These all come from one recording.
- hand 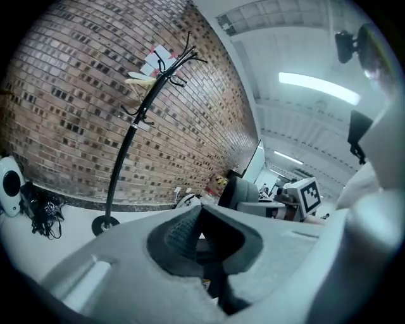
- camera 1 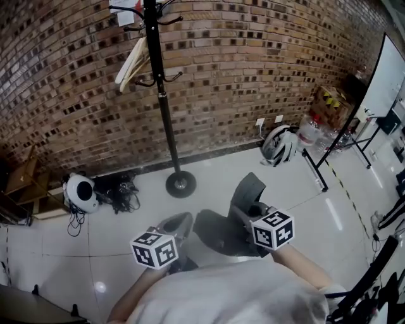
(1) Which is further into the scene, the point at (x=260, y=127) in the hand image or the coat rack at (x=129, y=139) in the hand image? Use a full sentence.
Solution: As for the point at (x=260, y=127) in the hand image and the coat rack at (x=129, y=139) in the hand image, the farther away is the point at (x=260, y=127) in the hand image.
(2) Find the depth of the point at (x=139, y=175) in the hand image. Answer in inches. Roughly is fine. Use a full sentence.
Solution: The z-distance from the camera to the point at (x=139, y=175) in the hand image is 34 in.
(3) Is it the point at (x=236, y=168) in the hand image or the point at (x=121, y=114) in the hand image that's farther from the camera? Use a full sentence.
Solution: Comparing the point at (x=121, y=114) in the hand image and the point at (x=236, y=168) in the hand image, the more distant object is the point at (x=236, y=168) in the hand image.
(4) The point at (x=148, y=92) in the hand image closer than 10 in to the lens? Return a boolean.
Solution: false
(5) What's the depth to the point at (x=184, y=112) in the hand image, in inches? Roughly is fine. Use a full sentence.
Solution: The point at (x=184, y=112) in the hand image has a depth from the camera of 37 in.
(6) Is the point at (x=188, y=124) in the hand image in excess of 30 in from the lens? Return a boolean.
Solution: true
